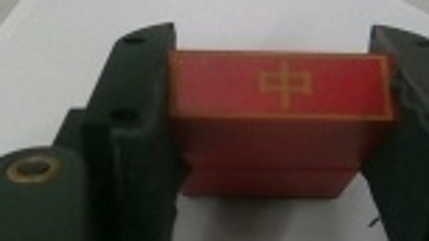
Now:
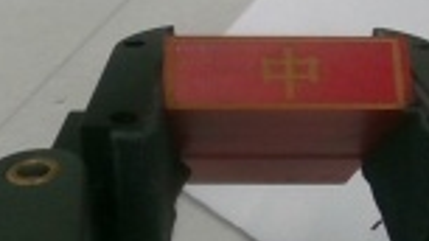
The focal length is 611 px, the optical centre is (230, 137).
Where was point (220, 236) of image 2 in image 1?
out of view
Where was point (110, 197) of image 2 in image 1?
on the gripper
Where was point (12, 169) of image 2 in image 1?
on the gripper
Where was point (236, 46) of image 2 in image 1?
moved
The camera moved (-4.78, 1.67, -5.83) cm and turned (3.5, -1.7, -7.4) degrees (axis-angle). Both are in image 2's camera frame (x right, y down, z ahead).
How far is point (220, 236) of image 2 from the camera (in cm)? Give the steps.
Same point in image 1: out of view, so can't triangulate
Depth by eye ≈ 17.1 cm
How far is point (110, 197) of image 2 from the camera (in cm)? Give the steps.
Same point in image 1: it moves with the camera, so can't triangulate
Depth by eye ≈ 8.3 cm
